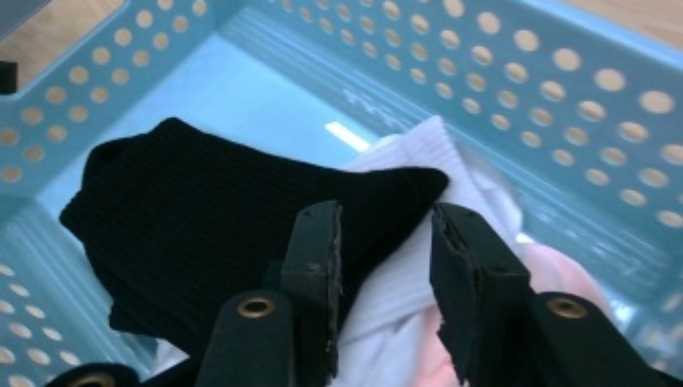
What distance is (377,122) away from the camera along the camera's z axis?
0.227 m

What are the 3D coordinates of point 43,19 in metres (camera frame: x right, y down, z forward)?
(-0.213, -0.125, 0.321)

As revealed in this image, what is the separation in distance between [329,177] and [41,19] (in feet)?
0.907

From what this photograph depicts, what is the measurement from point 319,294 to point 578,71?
0.123m

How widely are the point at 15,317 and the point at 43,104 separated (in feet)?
0.342

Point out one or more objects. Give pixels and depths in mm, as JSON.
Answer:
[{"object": "white sock", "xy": [396, 302], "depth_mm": 164}]

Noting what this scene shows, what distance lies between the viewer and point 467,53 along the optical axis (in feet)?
0.580

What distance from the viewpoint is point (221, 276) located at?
0.577 ft

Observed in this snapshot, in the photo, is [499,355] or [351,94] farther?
[351,94]

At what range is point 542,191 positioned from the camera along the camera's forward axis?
0.197m

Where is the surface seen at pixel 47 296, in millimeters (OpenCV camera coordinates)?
(-140, 49, 209)

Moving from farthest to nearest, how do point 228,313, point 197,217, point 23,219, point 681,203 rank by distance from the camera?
point 23,219 > point 197,217 > point 681,203 > point 228,313

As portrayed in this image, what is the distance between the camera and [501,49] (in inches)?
6.39

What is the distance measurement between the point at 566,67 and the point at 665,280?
9.3 cm

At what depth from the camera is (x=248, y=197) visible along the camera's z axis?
0.192 metres

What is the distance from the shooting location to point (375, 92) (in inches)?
9.17

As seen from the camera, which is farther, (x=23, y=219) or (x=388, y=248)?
(x=23, y=219)

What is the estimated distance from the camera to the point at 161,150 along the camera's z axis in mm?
202
